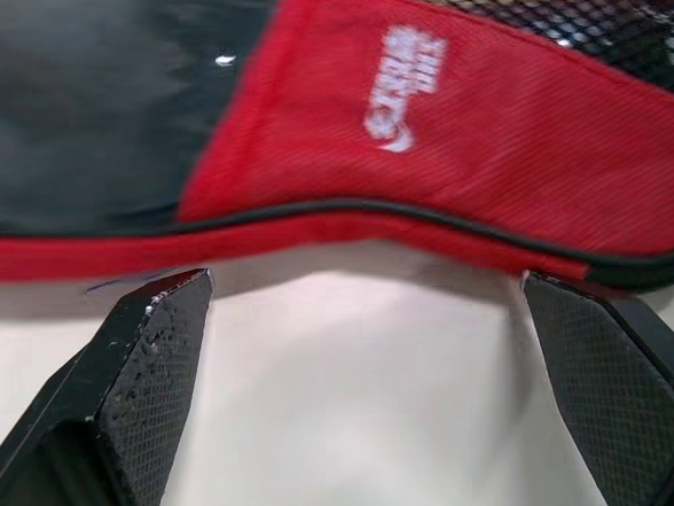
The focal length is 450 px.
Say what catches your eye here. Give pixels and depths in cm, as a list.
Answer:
- red lettered panel (417, 99): 11.3 cm

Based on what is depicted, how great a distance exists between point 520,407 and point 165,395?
3.01 inches

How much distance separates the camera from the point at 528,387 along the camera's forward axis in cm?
10.5

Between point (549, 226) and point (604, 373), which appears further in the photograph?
point (549, 226)

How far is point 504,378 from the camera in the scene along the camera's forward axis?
4.15 inches

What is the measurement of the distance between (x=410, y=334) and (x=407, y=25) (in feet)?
0.268

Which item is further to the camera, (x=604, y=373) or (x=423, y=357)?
(x=423, y=357)

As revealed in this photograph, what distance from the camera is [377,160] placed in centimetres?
10.6

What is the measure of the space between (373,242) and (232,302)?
0.038 metres

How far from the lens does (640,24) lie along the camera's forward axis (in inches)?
5.19

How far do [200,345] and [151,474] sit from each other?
3.3 centimetres

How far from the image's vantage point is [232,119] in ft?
0.358

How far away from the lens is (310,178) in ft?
0.343

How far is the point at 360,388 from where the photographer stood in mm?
104

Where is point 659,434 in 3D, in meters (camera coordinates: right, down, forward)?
(0.044, 0.025, 0.062)

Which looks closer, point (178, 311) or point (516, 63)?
point (178, 311)

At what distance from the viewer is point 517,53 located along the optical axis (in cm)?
11.7

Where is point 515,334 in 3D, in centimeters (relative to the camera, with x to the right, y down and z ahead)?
(4.3, 2.0, 10.9)
